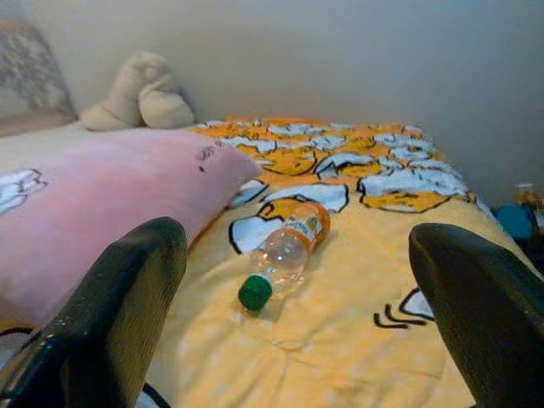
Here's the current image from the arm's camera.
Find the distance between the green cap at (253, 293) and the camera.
around 0.337 m
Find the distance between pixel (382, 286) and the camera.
around 0.364 m
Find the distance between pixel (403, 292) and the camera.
around 0.353 m
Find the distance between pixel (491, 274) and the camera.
around 0.069 m
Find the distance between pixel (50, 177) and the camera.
around 0.341 m
